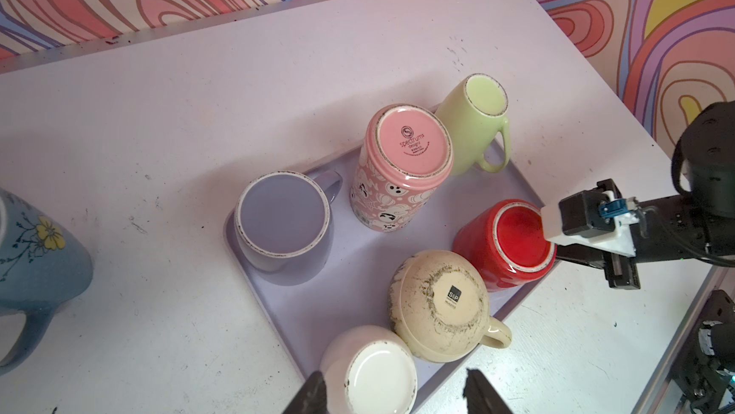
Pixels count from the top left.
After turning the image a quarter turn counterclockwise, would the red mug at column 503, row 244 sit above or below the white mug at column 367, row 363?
above
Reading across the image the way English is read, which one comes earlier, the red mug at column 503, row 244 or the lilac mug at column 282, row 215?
the lilac mug
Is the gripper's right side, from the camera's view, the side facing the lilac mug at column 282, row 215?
no
